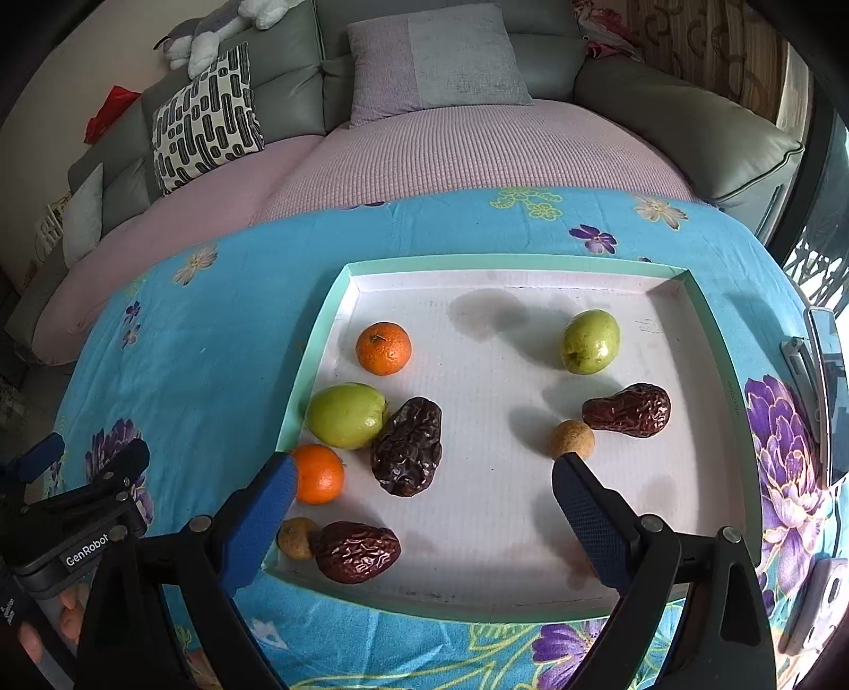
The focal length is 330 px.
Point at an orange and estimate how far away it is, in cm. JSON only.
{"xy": [384, 348], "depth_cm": 20.2}
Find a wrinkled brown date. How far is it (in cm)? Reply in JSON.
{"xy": [405, 449], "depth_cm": 15.9}
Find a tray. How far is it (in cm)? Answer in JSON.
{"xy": [491, 547], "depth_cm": 15.5}
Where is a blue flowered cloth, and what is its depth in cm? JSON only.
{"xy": [190, 360], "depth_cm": 27.0}
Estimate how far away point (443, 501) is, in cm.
17.3
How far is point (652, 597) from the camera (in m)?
0.04
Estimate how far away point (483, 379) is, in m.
0.21
